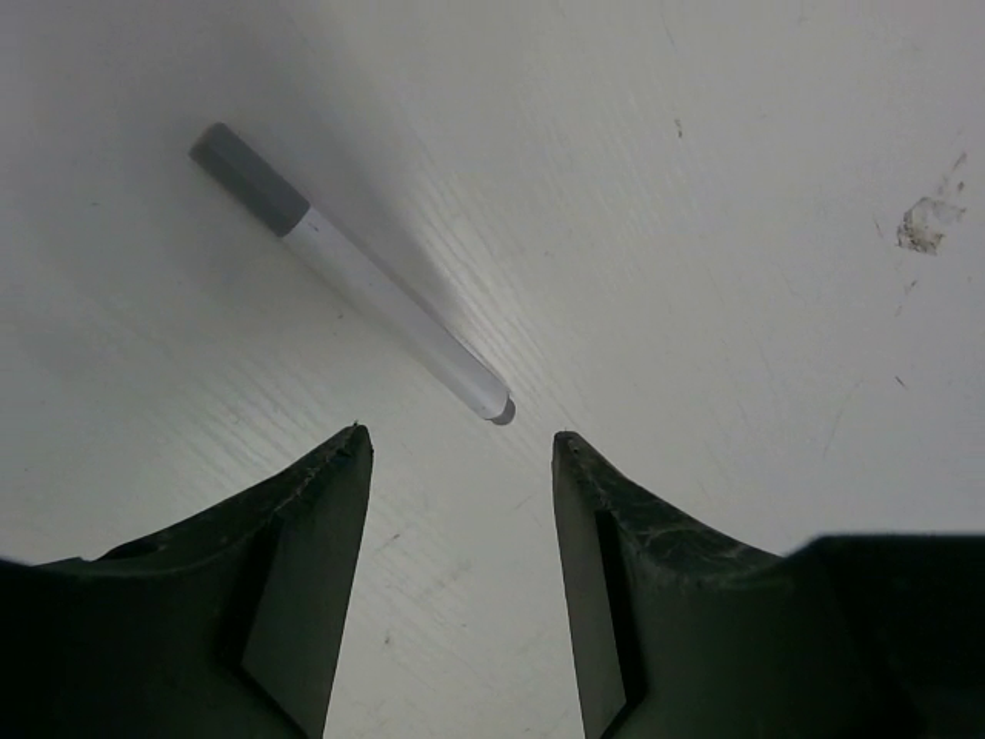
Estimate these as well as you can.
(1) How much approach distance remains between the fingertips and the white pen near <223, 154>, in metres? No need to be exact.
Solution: 0.06
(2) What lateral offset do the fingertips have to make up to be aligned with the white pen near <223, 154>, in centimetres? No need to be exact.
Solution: left 6
